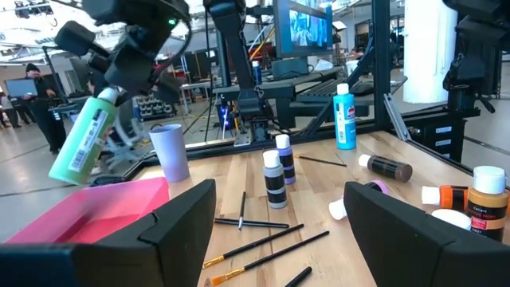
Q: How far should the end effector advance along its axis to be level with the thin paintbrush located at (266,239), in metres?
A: Approximately 0.204m.
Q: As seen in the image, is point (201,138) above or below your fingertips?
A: Above.
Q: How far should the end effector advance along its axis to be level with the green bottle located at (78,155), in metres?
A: Approximately 0.280m.
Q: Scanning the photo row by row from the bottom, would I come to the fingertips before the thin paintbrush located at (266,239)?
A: No.
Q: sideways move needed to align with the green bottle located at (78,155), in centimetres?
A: Left by 29.6cm.
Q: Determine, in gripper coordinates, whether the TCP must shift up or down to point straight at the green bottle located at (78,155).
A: Down.
